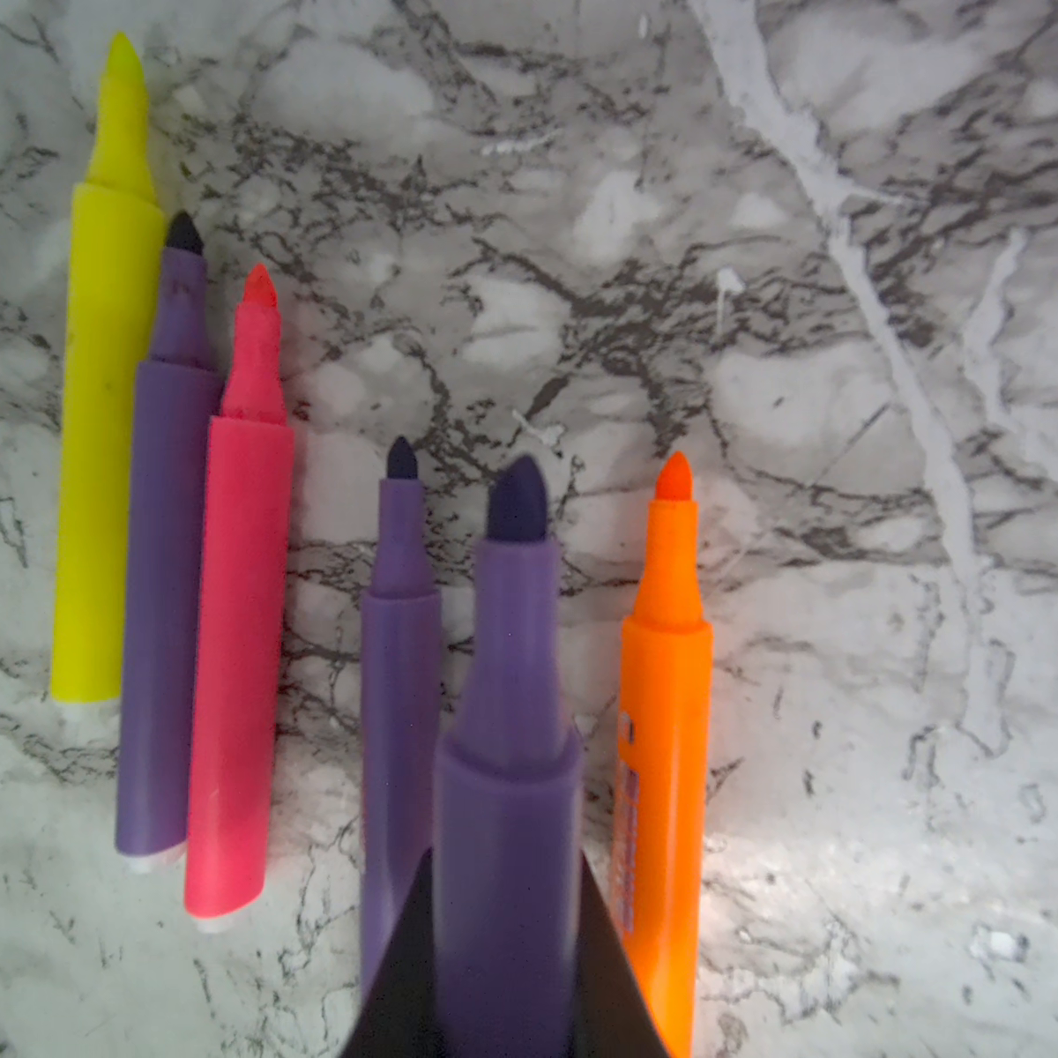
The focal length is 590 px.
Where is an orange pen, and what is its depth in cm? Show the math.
Location: (666, 629)
Opposite edges: (618, 752), (706, 757)
Span in the image = sqrt((706 - 618)^2 + (757 - 752)^2) = 88 px
Actual span: about 1.4 cm
Depth = focal length * actual span / span in the image = 590 * 1.4 / 88 = 9.4 cm
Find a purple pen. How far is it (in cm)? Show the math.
Location: (507, 953)
Opposite edges: (436, 756), (582, 759)
Span in the image = sqrt((582 - 436)^2 + (759 - 756)^2) = 146 px
Actual span: about 1.4 cm
Depth = focal length * actual span / span in the image = 590 * 1.4 / 146 = 5.7 cm
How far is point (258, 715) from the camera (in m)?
0.119
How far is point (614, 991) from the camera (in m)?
0.065
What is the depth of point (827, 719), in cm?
10.3
